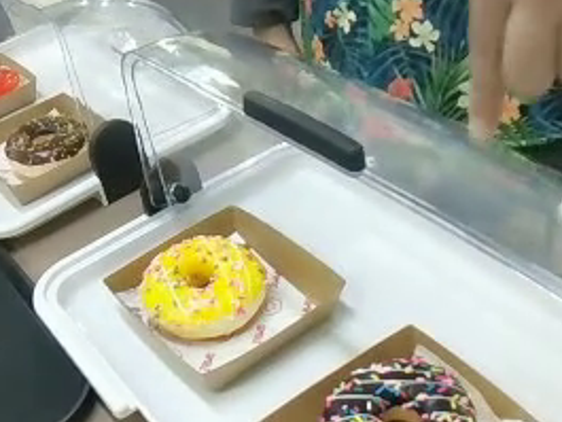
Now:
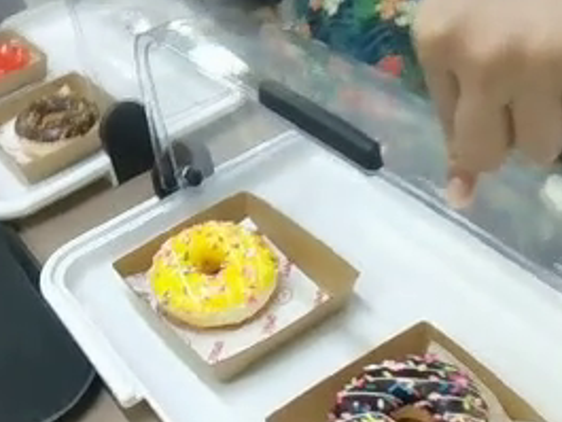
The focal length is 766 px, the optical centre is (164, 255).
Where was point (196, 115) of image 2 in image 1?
[184, 133]
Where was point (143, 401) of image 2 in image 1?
[136, 412]
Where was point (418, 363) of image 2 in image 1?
[405, 366]
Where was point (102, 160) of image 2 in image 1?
[92, 180]
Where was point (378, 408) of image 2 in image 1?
[367, 410]
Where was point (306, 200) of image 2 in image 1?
[293, 212]
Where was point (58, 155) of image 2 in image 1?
[48, 176]
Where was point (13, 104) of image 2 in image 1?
[4, 128]
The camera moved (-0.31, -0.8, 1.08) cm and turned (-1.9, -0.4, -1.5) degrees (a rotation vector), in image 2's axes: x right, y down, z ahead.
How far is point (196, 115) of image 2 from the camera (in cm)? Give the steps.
Match in image 1: (184, 133)
Lens distortion: small
With the camera's turn undone = (184, 133) rotated by (1.9, 0.4, 1.5) degrees = (193, 107)
Shift in y = 107 − 115 = -8 px, too small to triangulate
Estimated depth ≈ 61.7 cm
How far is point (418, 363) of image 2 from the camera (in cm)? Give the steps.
Match in image 1: (405, 366)
Lens distortion: too large to triangulate
Estimated depth ≈ 44.0 cm
